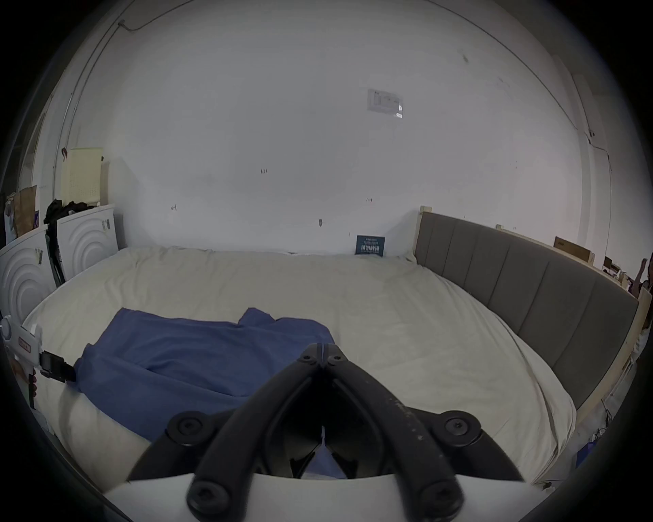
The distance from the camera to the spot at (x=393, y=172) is 102.3 cm.
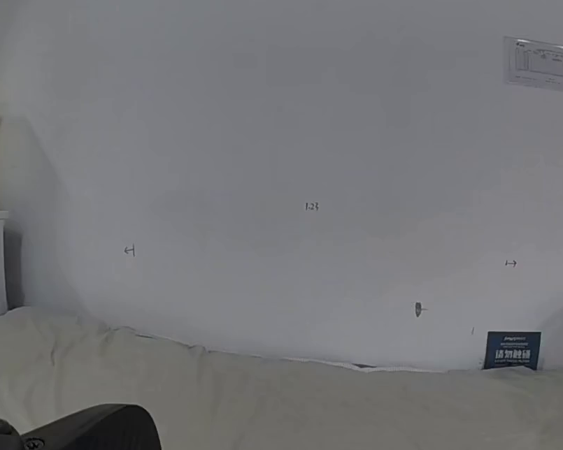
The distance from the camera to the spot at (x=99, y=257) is 140.3 cm.
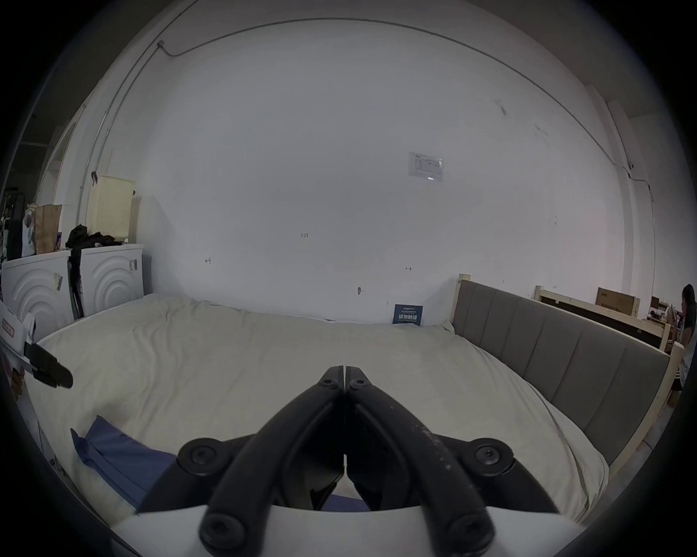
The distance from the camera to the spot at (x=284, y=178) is 107.5 cm.
